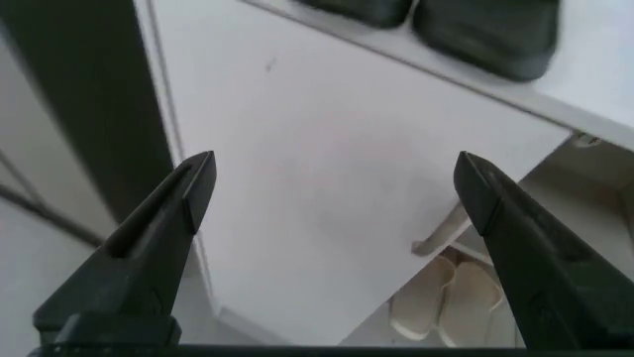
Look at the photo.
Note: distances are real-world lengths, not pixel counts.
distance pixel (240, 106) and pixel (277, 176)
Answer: Approx. 9.4 cm.
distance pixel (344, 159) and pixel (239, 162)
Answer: Approx. 13.8 cm.
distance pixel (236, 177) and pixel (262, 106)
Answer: Approx. 13.3 cm.
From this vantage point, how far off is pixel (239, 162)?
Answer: Approx. 38.7 cm.
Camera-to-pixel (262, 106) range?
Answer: Approx. 30.9 cm.
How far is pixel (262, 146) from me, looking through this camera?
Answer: Approx. 35.0 cm.
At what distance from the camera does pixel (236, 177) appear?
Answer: Approx. 41.3 cm.
